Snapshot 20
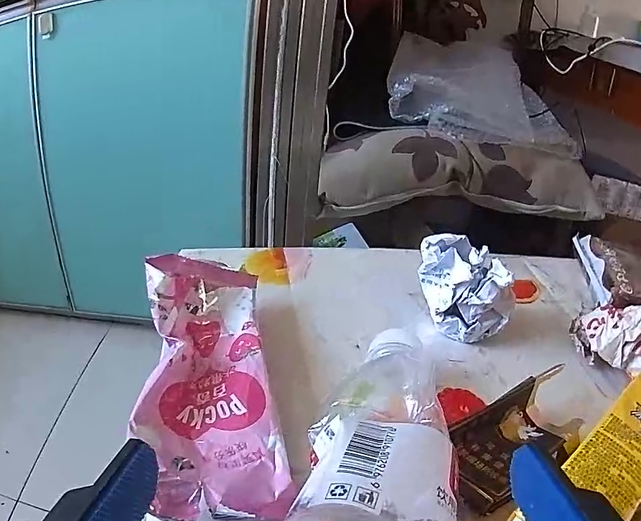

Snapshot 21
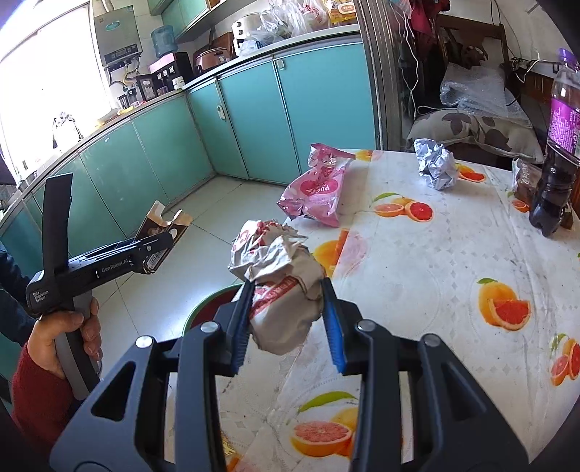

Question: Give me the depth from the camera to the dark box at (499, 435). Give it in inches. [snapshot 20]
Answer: 7.7

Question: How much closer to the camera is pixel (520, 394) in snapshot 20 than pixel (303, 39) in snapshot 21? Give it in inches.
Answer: 15.8

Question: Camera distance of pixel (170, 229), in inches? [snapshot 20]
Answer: 31.7

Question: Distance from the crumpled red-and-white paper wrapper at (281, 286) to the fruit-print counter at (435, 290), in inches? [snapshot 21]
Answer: 5.9

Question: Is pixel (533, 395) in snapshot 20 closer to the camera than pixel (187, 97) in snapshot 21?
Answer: yes

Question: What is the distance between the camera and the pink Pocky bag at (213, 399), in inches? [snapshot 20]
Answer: 7.9

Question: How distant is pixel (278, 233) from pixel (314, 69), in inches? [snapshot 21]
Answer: 33.1

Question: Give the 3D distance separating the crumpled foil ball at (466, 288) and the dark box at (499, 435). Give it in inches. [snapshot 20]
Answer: 3.7

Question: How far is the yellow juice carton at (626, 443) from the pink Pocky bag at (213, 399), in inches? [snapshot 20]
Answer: 7.5

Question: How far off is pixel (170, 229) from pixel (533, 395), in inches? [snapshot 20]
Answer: 28.7

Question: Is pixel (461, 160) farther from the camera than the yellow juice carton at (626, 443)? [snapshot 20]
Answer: yes

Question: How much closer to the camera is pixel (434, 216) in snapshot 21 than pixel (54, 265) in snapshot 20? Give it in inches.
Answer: 24.7

